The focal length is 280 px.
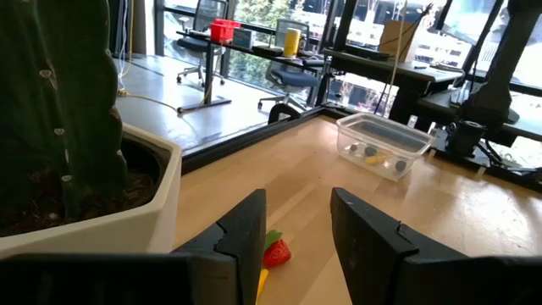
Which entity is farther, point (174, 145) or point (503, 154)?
point (503, 154)

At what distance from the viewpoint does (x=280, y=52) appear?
2.293 m

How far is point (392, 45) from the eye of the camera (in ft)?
3.783

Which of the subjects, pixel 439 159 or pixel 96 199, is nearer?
pixel 96 199

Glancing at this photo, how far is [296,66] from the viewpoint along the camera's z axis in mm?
2079

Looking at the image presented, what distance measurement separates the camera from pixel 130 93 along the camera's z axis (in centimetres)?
320.1

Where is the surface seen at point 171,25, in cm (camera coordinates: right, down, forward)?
(-165.4, -209.4, 441.4)

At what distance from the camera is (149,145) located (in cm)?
17.9

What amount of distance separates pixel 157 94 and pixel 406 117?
3073 mm

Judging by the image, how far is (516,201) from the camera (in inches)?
21.21

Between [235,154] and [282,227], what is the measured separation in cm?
19.8

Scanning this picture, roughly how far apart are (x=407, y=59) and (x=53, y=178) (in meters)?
1.297

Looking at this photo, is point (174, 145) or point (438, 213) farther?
point (438, 213)

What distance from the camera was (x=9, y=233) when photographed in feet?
0.407

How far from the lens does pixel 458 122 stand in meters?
0.651

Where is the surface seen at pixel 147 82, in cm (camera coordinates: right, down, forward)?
(-169.6, -97.7, 368.0)

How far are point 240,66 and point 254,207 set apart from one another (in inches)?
152.63

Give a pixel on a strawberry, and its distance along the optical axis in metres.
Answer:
(275,252), 0.291 metres
